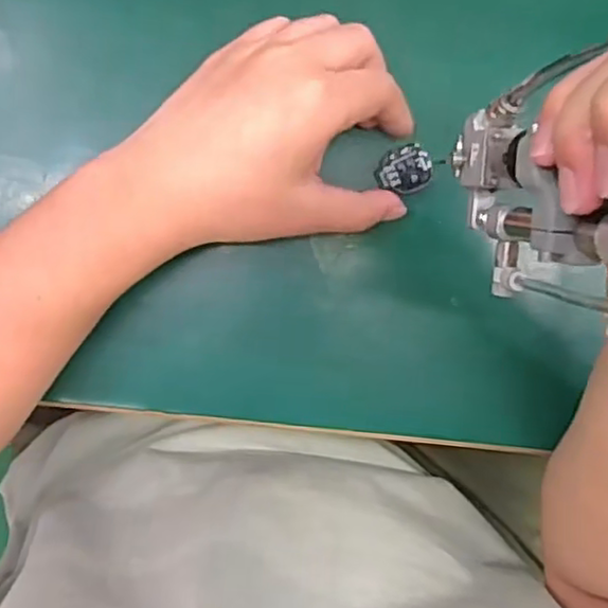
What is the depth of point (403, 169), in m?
0.37
